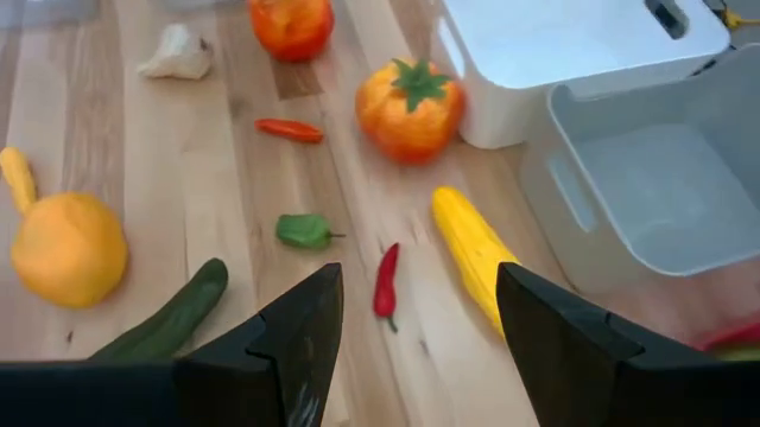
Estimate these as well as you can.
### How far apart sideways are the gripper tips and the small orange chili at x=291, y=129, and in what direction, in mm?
left 88mm

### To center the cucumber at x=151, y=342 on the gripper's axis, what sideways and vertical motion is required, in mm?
left 147mm; down 92mm

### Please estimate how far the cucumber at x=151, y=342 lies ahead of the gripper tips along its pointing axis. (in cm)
8.7cm

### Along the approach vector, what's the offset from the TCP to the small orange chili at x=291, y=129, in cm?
22.5cm

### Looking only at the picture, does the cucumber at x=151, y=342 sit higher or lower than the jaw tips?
lower

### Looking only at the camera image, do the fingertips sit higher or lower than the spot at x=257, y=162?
lower

